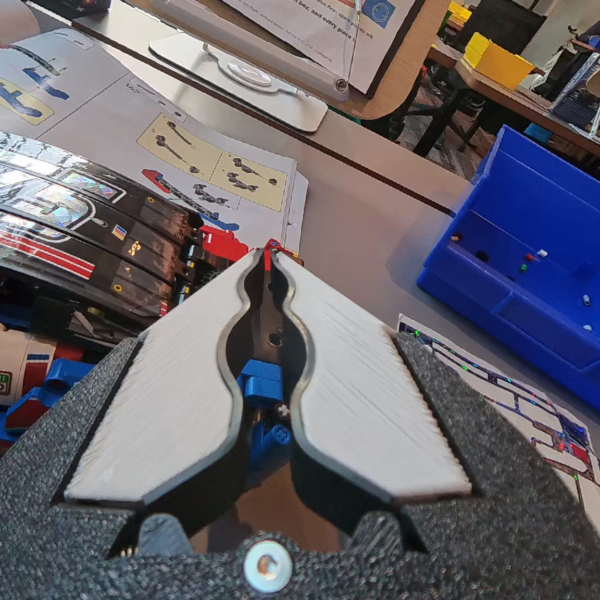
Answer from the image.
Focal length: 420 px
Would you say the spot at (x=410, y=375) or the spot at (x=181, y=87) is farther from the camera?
spot at (x=181, y=87)

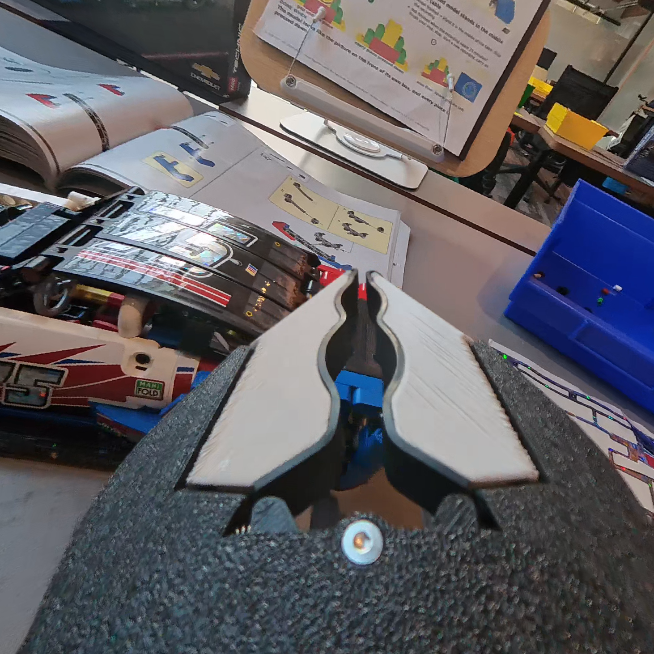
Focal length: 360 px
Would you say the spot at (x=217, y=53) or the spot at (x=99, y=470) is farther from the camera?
spot at (x=217, y=53)

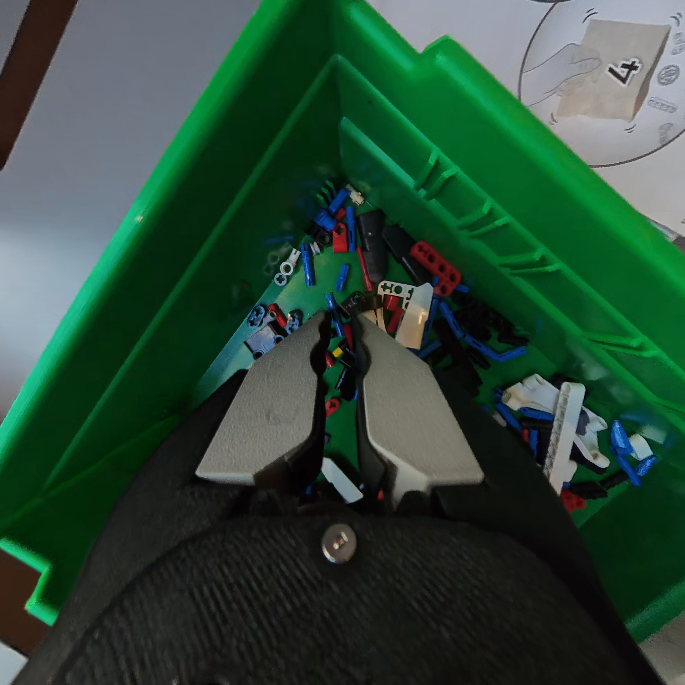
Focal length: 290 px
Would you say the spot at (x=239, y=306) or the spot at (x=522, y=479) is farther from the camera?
spot at (x=239, y=306)

